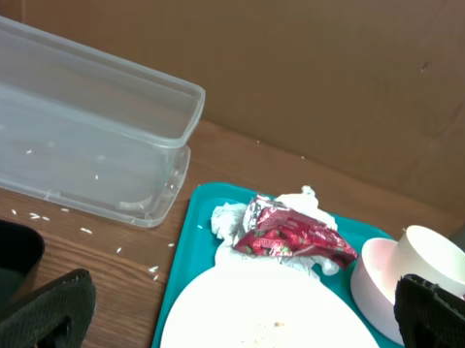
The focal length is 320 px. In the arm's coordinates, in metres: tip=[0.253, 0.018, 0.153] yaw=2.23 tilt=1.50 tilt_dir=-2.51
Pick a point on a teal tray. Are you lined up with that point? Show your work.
Teal tray: at (199, 243)
Where the gripper would land if lowered straight down: below the picture
Gap right in the picture: about 0.007 m
Gap up in the picture: about 0.183 m
Picture right, in the arm's axes = (cos(yaw), sin(yaw)) = (cos(2.23), sin(2.23)) = (-0.612, 0.790)
Picture up, in the arm's axes = (-sin(yaw), cos(yaw)) = (-0.790, -0.612)
Move = gap right * picture right + gap up * picture up = 0.007 * (-0.612, 0.790) + 0.183 * (-0.790, -0.612) = (-0.149, -0.106) m
New position = tip + move = (0.253, 0.018) + (-0.149, -0.106) = (0.104, -0.088) m
Distance to move = sqrt((-0.149)^2 + (-0.106)^2) = 0.183 m
Lined up (within 0.02 m)? 0.183 >= 0.02, so no
